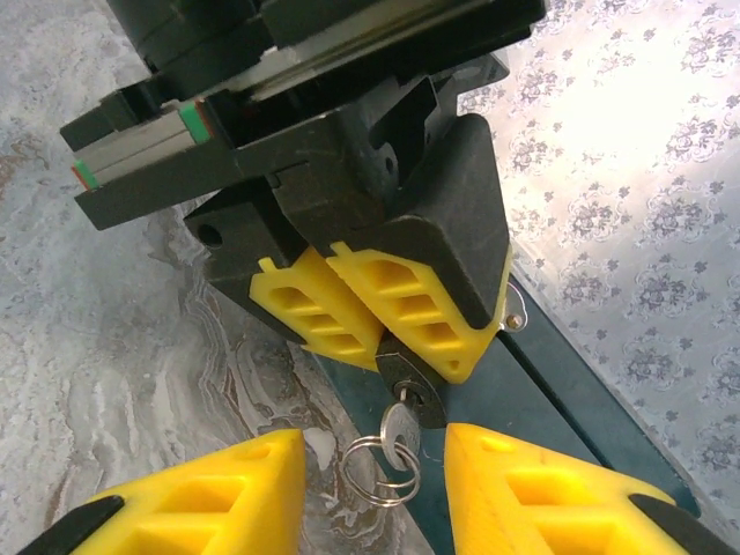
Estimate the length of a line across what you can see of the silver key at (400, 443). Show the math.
True span: about 1.7 cm
Edge pixels: (400, 402), (400, 470)
Apparent span = 470 - 402 = 68 px
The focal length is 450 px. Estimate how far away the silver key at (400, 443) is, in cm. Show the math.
Depth = focal length * true span / apparent span = 450 * 1.7 / 68 = 11.2 cm
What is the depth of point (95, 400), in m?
0.178
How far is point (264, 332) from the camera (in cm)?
25.4
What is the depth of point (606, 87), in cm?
53.2
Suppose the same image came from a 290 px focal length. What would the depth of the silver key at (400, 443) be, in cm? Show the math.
Depth = focal length * true span / apparent span = 290 * 1.7 / 68 = 7.2 cm
